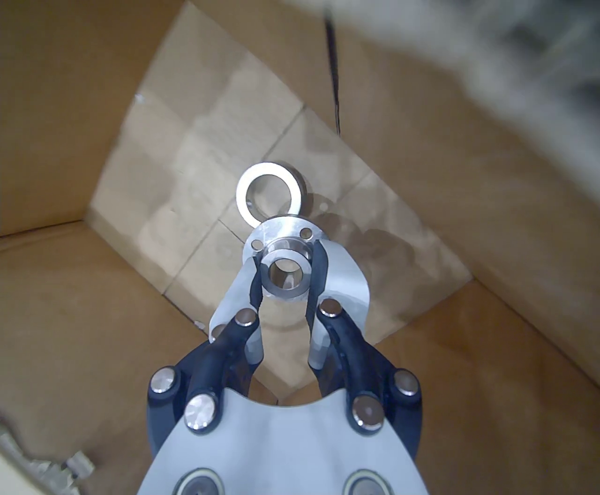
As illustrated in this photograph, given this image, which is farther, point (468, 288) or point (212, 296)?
point (212, 296)

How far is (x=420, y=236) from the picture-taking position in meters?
0.173

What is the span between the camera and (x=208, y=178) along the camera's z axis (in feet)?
0.625

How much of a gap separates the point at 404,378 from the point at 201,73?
22.3cm

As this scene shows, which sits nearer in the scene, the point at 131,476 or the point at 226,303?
the point at 226,303

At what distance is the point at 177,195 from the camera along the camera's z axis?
20.1 centimetres

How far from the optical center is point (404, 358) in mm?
157

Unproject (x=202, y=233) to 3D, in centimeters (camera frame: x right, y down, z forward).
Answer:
(-8.9, -0.7, 20.8)

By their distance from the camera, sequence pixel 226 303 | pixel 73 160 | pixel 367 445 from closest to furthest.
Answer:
pixel 367 445
pixel 226 303
pixel 73 160

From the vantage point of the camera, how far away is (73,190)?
19.6cm

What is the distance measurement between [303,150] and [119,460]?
24.8cm

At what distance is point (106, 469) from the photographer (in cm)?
12.8

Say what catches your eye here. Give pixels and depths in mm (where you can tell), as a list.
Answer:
- brown walls [71,117]: 148 mm
- flat metal ring [271,197]
- silver flanged metal bushing [281,232]: 131 mm

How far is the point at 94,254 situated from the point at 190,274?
0.099 meters

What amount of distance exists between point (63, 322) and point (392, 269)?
0.262 metres

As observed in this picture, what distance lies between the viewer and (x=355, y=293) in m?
0.091

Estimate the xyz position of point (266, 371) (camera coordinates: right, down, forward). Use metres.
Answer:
(-0.035, 0.139, 0.241)

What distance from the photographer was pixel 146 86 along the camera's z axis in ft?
0.575
